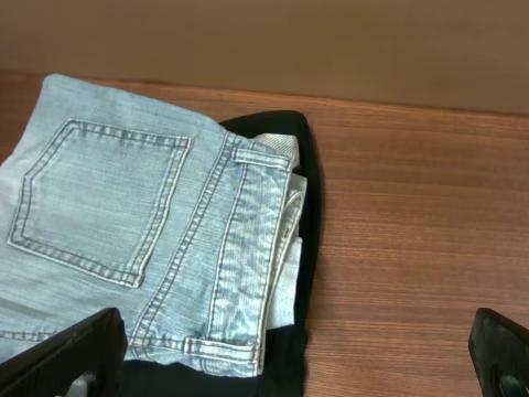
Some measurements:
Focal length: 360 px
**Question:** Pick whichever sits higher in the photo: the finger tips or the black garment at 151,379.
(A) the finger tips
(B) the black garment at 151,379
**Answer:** (A) the finger tips

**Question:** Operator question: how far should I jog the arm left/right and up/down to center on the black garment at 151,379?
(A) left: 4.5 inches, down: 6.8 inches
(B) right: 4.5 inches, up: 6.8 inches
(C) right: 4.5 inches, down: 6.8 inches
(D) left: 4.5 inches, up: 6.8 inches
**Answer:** (A) left: 4.5 inches, down: 6.8 inches

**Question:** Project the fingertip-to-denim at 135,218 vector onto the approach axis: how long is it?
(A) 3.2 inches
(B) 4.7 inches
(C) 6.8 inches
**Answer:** (C) 6.8 inches

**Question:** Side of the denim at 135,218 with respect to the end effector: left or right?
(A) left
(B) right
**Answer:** (A) left

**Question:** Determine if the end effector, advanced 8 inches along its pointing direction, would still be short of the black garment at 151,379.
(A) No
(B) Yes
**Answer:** (A) No

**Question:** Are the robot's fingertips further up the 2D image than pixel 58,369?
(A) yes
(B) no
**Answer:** (A) yes

